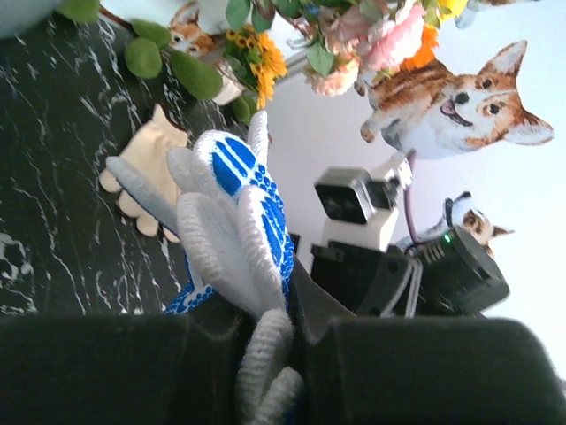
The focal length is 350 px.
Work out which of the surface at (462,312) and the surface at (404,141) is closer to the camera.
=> the surface at (462,312)
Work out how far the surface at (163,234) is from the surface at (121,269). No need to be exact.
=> 9cm
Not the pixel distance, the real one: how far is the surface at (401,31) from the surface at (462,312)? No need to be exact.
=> 27cm
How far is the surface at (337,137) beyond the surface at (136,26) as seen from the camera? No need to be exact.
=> 27cm
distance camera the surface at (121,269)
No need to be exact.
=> 39cm
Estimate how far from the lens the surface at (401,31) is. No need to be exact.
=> 33cm
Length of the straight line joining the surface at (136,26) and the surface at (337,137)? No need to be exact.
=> 47cm
